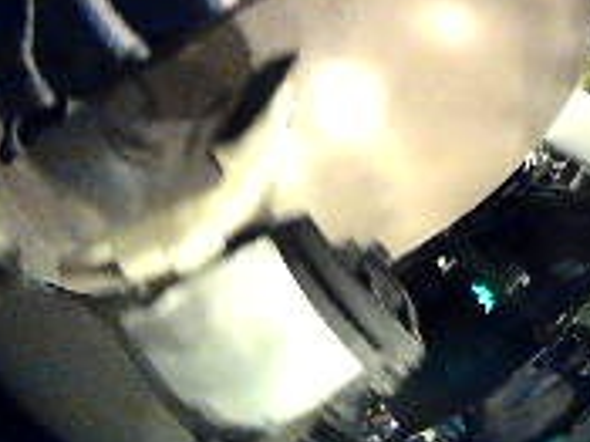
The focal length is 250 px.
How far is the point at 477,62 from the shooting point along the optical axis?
83 mm

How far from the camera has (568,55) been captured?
3.88 inches

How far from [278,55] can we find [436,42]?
0.065 m

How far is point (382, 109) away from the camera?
0.090 m

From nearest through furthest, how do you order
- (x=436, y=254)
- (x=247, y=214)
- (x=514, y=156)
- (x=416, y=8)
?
1. (x=416, y=8)
2. (x=247, y=214)
3. (x=514, y=156)
4. (x=436, y=254)

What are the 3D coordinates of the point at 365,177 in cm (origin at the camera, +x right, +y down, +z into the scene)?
(3.1, -1.8, 11.4)

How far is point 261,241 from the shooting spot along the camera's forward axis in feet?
0.415

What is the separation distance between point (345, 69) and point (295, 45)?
0.020 meters

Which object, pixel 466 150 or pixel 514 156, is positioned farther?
pixel 514 156

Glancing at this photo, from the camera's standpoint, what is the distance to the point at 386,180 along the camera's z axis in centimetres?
11.9

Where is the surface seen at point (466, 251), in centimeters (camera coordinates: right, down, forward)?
(19.7, 5.6, 28.7)

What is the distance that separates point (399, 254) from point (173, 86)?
16.5cm

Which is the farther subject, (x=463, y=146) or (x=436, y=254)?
(x=436, y=254)

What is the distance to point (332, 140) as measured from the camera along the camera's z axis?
0.310ft

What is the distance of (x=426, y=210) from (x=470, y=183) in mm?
37

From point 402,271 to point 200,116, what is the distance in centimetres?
32.0

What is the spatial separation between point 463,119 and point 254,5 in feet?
0.374

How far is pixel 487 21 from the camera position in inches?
2.70

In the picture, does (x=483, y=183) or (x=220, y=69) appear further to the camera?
(x=483, y=183)

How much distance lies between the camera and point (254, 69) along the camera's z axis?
0.068 meters

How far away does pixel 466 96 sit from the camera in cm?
9.6

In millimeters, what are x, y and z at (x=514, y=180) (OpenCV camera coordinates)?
(311, -21, 300)

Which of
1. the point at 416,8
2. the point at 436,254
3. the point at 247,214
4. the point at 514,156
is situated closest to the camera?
the point at 416,8
